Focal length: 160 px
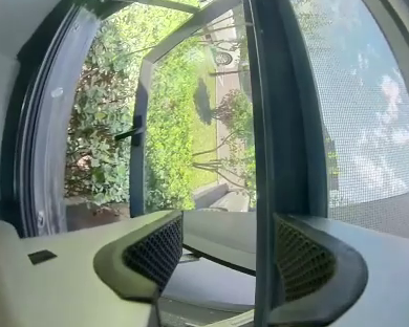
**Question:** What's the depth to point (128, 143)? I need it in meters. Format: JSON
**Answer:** {"result_m": 0.679}

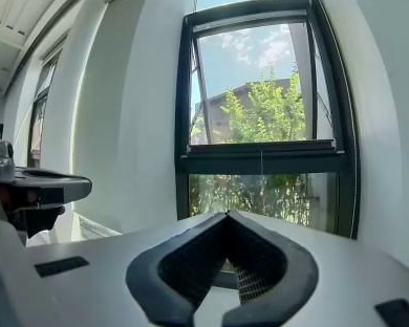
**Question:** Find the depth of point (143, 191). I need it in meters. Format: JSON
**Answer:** {"result_m": 0.552}

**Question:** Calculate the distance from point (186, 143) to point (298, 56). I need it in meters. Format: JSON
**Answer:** {"result_m": 0.770}

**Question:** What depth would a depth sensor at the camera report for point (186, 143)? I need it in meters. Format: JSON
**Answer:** {"result_m": 0.730}

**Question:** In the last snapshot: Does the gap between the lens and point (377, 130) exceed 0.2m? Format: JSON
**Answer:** {"result": true}

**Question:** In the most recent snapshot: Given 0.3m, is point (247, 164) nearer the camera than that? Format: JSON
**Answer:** {"result": false}

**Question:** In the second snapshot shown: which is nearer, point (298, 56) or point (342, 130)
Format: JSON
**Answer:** {"result": "point (342, 130)"}

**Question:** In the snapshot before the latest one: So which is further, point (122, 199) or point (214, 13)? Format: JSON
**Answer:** {"result": "point (122, 199)"}

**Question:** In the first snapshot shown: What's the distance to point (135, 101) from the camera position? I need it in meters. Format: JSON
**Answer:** {"result_m": 0.583}

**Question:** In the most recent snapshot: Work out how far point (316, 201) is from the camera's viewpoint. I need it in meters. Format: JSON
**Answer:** {"result_m": 0.703}

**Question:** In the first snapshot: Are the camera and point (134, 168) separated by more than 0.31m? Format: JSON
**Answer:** {"result": true}

